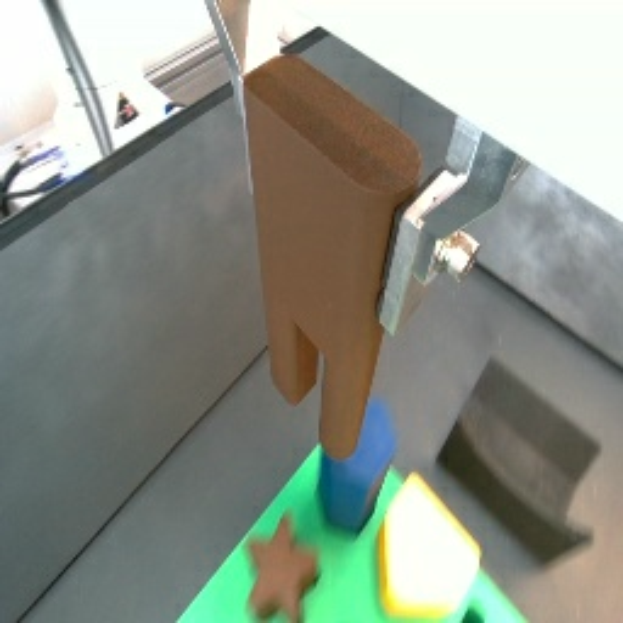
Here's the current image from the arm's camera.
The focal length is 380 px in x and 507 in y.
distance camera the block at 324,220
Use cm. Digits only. 13
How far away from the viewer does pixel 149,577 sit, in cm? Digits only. 35
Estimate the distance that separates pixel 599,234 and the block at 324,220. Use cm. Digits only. 49
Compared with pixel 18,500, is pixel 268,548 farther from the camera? no
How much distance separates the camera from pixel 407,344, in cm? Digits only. 48
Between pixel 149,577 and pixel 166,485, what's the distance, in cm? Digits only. 7
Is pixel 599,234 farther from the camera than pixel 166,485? yes
